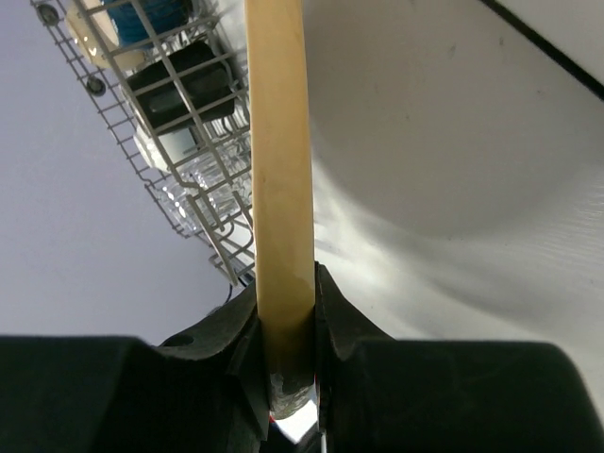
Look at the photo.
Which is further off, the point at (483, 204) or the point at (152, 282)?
point at (152, 282)
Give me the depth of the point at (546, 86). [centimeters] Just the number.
12.0
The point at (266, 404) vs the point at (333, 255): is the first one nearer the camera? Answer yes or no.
yes
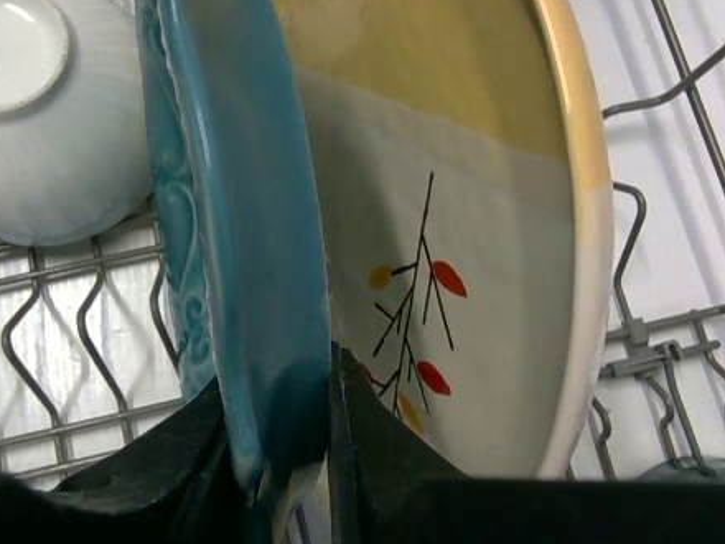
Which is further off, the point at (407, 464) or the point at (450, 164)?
point at (450, 164)
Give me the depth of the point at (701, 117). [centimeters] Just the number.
30.4
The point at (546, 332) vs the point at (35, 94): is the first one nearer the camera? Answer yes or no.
yes
